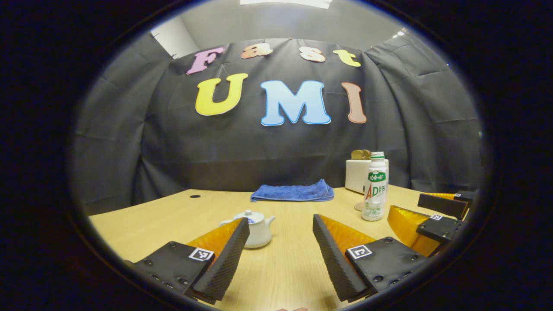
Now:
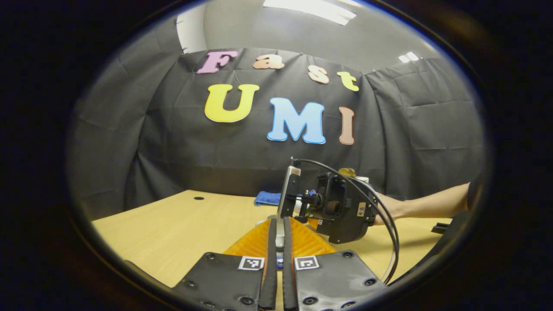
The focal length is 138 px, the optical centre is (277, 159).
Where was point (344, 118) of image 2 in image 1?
[350, 94]
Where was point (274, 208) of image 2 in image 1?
[272, 203]
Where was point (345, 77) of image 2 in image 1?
[343, 54]
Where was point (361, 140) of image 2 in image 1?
[374, 118]
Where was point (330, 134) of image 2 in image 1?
[336, 113]
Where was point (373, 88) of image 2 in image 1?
[376, 63]
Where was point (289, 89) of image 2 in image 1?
[281, 72]
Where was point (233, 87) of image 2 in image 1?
[221, 79]
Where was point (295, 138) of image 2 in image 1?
[294, 120]
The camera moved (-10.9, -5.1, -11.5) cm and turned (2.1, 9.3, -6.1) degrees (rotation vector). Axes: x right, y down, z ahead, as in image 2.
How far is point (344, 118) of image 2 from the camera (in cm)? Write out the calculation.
In image 1: (350, 94)
Lens distortion: too large to triangulate
Estimated depth: about 87.5 cm
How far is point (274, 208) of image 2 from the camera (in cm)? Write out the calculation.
In image 1: (272, 203)
Lens distortion: too large to triangulate
Estimated depth: about 59.9 cm
